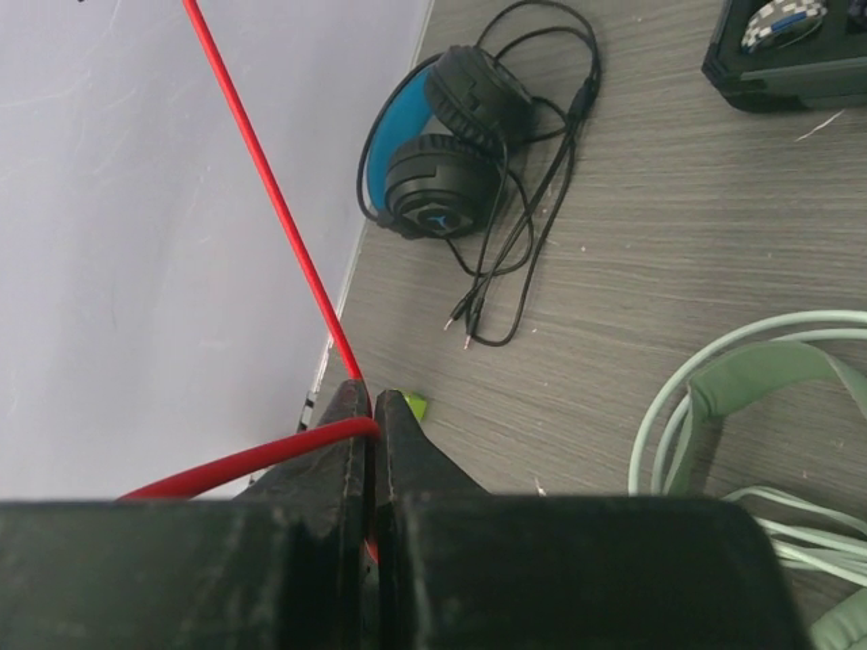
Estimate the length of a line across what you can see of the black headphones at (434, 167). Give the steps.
Actual span ~ 16.5 cm
Opposite edges: (406, 235), (483, 50)
Apparent span = sqrt((483 - 406)**2 + (235 - 50)**2) = 200 px
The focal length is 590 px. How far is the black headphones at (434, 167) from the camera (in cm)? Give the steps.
Depth = focal length * actual span / apparent span = 590 * 16.5 / 200 = 48.7 cm
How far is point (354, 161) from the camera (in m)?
0.748
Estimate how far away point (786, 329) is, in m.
0.334
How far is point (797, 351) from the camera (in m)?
0.297
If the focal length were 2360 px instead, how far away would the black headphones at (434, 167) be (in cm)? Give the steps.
Depth = focal length * actual span / apparent span = 2360 * 16.5 / 200 = 194.7 cm
